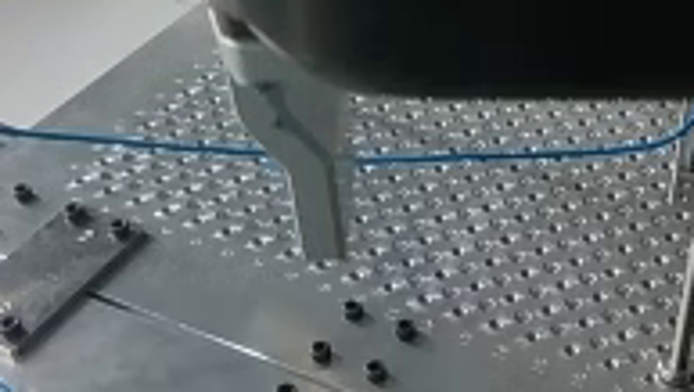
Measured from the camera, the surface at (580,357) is 52 cm away.
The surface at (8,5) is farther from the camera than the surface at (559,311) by 166 cm.
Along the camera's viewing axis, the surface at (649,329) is 53 cm out.
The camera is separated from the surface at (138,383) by 53 cm.
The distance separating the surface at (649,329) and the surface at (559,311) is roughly 5 cm.
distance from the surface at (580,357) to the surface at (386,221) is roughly 14 cm
